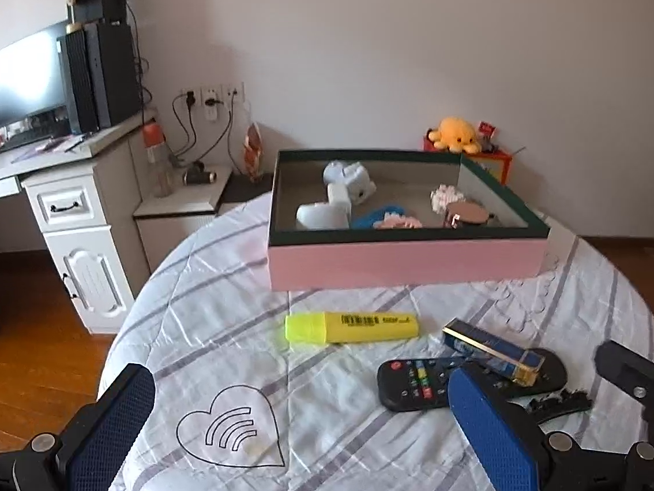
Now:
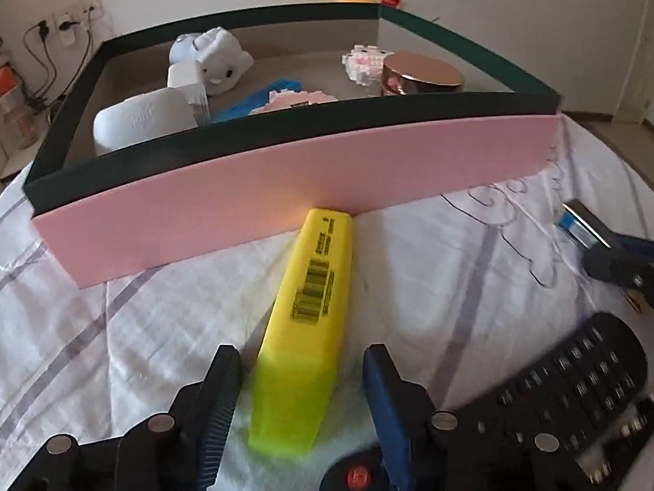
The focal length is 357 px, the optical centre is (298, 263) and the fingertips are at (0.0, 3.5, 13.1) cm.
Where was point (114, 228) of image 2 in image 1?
[306, 264]
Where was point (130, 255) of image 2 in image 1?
[307, 280]
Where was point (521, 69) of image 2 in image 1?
[532, 212]
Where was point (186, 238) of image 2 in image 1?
[335, 279]
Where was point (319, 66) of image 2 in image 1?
[416, 195]
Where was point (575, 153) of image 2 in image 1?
[573, 266]
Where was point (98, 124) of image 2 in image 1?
[300, 213]
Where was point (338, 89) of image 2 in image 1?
[424, 215]
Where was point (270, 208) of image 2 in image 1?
[379, 273]
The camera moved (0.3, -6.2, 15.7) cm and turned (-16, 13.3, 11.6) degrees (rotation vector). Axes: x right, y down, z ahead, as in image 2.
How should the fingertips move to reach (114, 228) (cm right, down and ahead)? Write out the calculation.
Same point in image 1: (306, 264)
Lens distortion: too large to triangulate
Depth ≈ 12.6 cm
Right of the camera ≈ -7.2 cm
Down from the camera ≈ -1.4 cm
From the fingertips = (right, down, depth) − fingertips = (-7.2, -1.4, 12.6) − (0.0, 3.5, 13.1) = (-7.2, -4.9, -0.5) cm
Between the fingers? no
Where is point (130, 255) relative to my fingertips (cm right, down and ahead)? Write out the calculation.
Same point in image 1: (307, 280)
Lens distortion: too large to triangulate
Depth ≈ 13.9 cm
Right of the camera ≈ -7.1 cm
Down from the camera ≈ -0.3 cm
From the fingertips = (right, down, depth) − fingertips = (-7.1, -0.3, 13.9) − (0.0, 3.5, 13.1) = (-7.1, -3.8, 0.8) cm
Between the fingers? no
